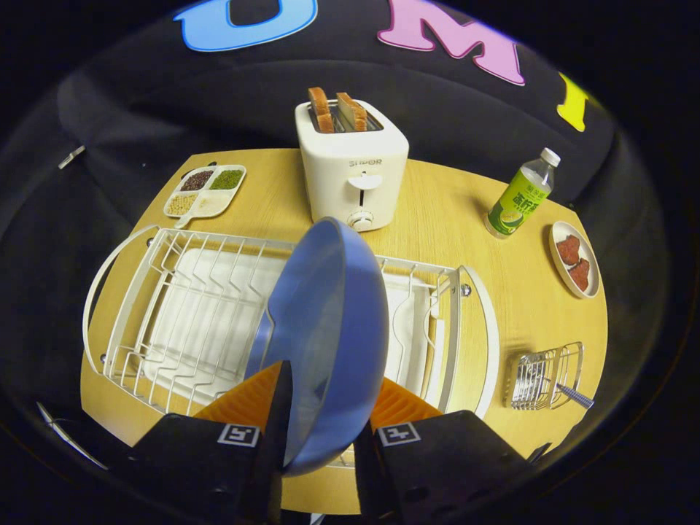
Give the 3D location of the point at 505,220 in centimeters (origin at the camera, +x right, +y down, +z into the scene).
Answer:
(27.4, -8.5, 34.8)

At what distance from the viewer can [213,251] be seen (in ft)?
1.073

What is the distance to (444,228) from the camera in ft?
1.268

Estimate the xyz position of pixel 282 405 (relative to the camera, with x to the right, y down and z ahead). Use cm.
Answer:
(-2.8, 7.4, 8.6)

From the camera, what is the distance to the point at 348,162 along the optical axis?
236 mm

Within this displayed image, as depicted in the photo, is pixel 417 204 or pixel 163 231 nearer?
pixel 163 231

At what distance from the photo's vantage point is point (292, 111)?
43.6cm

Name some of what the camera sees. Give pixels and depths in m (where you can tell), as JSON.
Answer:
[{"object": "small wire basket", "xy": [544, 375]}, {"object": "wooden table", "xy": [452, 219], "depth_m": 0.399}, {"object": "white toaster", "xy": [352, 164], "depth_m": 0.238}, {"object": "green bottle", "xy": [520, 195]}, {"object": "blue plate", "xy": [337, 328]}, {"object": "white wire dish rack", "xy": [189, 313]}]

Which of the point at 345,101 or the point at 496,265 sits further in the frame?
the point at 496,265

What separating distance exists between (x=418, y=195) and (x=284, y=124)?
1.204 ft

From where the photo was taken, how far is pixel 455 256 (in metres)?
0.357

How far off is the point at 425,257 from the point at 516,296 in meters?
0.181

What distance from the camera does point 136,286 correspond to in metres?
0.226

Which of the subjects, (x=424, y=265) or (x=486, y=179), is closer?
(x=424, y=265)

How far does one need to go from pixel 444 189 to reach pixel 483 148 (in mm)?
228

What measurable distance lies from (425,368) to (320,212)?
0.269 m

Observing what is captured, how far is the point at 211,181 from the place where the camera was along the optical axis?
0.409 metres

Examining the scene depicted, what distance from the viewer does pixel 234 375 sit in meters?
0.238
